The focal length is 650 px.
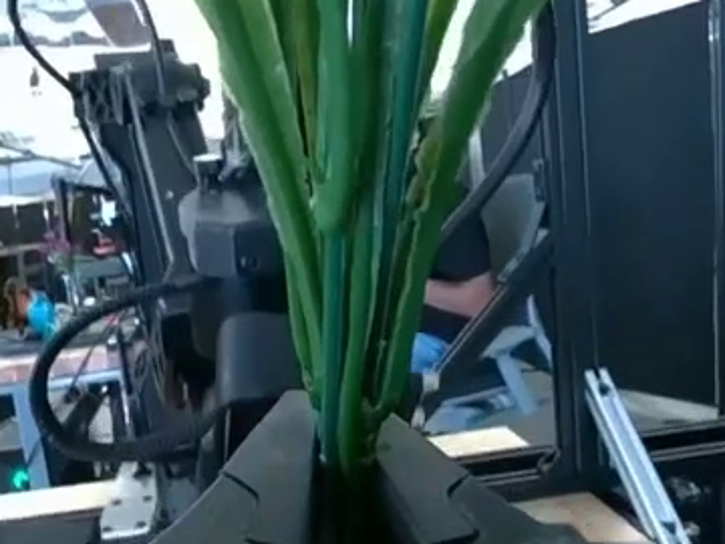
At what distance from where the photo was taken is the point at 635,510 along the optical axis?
1.864 feet

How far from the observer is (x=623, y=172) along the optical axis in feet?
9.100

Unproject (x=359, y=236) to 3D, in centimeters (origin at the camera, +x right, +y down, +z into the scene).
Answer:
(-0.1, -0.4, 8.1)

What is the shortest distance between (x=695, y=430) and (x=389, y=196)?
2.295 feet

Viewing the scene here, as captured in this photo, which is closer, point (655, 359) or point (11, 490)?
point (11, 490)

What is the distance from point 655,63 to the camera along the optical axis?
2619mm

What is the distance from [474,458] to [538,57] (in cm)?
37.2

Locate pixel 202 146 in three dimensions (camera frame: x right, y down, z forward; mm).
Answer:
(-94, -73, 376)

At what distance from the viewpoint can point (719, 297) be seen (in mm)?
2457

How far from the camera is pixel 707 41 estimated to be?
7.987 ft

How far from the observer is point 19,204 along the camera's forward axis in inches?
175.80

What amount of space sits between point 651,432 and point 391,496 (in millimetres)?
684

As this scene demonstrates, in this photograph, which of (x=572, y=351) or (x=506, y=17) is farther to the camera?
(x=572, y=351)

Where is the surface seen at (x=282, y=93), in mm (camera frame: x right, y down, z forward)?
(-10, -21, 78)

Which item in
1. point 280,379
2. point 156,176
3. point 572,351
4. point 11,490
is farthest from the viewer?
point 11,490

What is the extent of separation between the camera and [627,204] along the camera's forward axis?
9.058ft

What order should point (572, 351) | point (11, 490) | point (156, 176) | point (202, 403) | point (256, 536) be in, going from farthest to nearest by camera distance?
point (11, 490) > point (572, 351) > point (156, 176) > point (202, 403) > point (256, 536)

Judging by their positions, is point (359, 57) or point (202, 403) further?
point (202, 403)

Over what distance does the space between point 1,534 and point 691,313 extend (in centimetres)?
251.1

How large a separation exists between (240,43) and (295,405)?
0.168 ft

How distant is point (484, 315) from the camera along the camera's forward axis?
0.587 metres

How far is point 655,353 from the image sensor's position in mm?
2689

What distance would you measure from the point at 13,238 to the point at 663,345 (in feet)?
13.585
